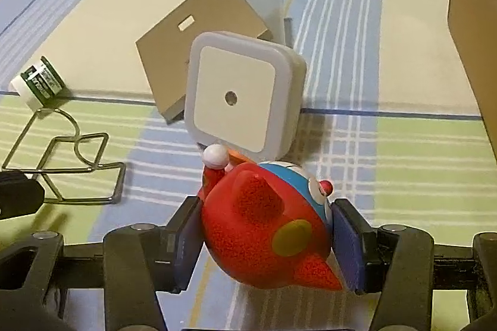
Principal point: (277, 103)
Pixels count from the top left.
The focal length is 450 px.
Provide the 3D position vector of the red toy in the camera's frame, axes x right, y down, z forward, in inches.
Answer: (0.0, 1.2, 4.5)
